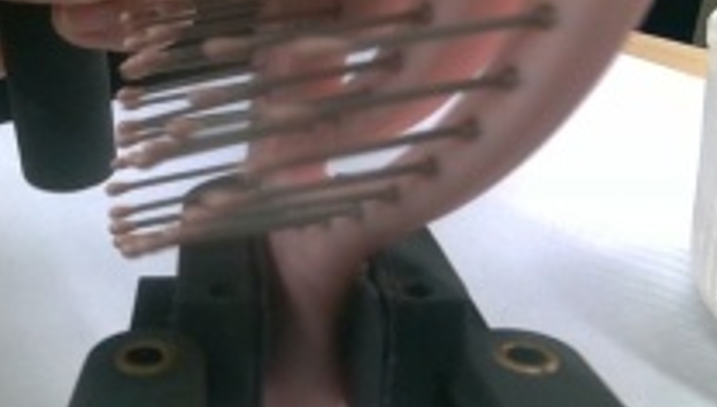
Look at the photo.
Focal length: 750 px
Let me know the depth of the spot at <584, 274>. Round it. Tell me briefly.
Estimated at 30 centimeters.
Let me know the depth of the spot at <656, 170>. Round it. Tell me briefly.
Estimated at 37 centimeters.
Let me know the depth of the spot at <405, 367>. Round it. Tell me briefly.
Estimated at 8 centimeters.
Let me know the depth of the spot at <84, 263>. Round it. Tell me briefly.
Estimated at 32 centimeters.
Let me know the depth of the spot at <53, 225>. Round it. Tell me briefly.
Estimated at 35 centimeters.
